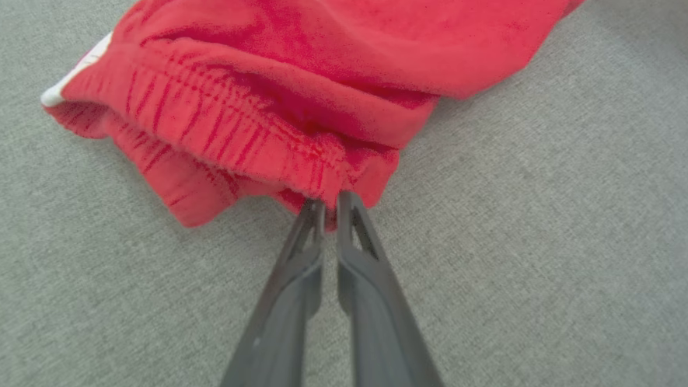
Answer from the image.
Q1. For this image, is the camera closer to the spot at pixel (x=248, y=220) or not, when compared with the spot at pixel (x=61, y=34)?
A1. Yep

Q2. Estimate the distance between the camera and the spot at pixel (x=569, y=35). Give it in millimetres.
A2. 208

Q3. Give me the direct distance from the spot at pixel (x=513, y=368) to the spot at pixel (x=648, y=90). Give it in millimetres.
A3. 169

